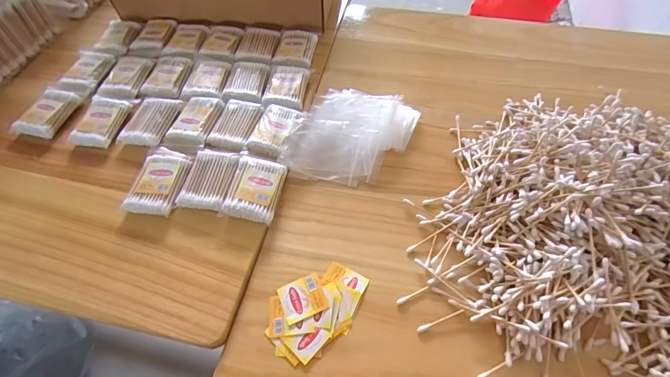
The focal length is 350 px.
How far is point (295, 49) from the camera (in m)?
0.54
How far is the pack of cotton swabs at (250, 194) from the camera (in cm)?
40.2
